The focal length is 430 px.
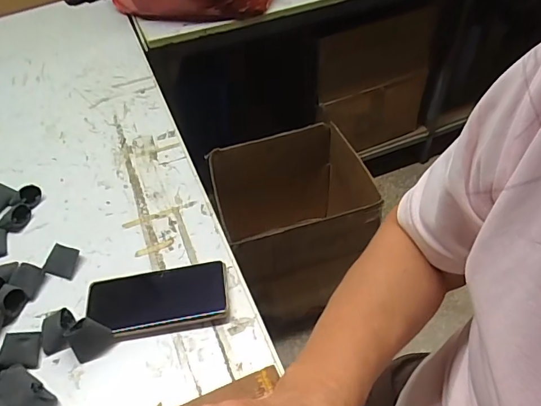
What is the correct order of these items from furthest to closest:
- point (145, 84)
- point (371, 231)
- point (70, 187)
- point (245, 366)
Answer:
point (371, 231) > point (145, 84) > point (70, 187) > point (245, 366)

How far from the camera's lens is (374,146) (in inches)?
58.85

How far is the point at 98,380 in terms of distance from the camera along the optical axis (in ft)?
1.47

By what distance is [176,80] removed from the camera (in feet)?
3.45

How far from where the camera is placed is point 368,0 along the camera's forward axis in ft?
3.39

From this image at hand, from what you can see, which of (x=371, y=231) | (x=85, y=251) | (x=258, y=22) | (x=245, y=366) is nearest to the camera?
(x=245, y=366)

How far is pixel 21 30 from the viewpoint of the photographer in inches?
37.22

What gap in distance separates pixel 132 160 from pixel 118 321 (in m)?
0.28

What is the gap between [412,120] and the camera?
4.892 feet

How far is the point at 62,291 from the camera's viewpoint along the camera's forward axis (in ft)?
1.73

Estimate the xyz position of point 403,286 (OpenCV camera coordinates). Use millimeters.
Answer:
(100, 63, 326)

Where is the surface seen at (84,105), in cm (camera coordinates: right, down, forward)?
(-33.4, -17.5, 77.7)

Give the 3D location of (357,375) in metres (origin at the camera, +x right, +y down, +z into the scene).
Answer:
(0.052, 0.104, 0.260)

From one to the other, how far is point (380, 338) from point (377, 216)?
75.8 cm

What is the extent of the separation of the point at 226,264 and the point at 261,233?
3.023 feet

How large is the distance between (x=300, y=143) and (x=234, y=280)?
2.425ft

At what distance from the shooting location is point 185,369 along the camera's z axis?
44.9 cm

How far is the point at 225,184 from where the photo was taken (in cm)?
123.8

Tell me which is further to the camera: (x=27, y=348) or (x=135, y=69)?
(x=135, y=69)

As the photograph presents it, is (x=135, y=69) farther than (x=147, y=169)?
Yes

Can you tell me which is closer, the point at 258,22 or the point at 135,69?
the point at 135,69

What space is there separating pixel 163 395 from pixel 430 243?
30.1 centimetres

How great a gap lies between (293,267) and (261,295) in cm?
12.3
